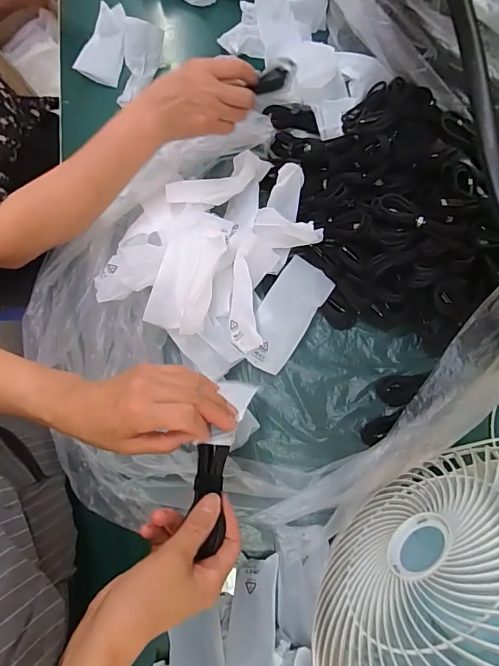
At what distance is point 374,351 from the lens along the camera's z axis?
509mm

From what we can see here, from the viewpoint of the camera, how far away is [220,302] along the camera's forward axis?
511 mm

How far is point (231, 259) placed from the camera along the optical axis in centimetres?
50.1

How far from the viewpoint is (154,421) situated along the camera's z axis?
12.71 inches

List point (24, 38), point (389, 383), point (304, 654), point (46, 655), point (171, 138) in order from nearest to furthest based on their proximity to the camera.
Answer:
point (46, 655), point (304, 654), point (171, 138), point (389, 383), point (24, 38)

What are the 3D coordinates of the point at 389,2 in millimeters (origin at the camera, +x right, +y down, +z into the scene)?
(169, -399, 489)

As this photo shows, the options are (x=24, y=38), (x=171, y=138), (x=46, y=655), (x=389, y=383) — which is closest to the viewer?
(x=46, y=655)

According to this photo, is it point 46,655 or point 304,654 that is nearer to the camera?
point 46,655

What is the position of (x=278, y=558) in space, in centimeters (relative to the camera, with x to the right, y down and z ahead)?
(3.1, 23.6, 44.5)

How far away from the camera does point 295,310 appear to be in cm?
50.3

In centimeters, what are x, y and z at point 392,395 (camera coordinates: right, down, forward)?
(16.8, 7.3, 48.8)

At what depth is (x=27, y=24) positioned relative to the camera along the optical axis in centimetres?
111.5

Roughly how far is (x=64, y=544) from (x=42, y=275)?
29.5 cm

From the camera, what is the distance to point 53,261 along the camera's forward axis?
1.663 feet

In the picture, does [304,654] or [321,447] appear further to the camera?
[321,447]

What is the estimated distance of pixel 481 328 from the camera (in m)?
0.424

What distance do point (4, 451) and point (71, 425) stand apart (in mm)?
118

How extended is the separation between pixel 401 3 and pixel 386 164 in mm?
186

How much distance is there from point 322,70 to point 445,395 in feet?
1.439

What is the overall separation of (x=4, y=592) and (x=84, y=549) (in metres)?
0.204

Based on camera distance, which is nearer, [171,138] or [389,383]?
[171,138]

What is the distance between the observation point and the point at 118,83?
61.3cm

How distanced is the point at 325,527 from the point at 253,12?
2.321 feet
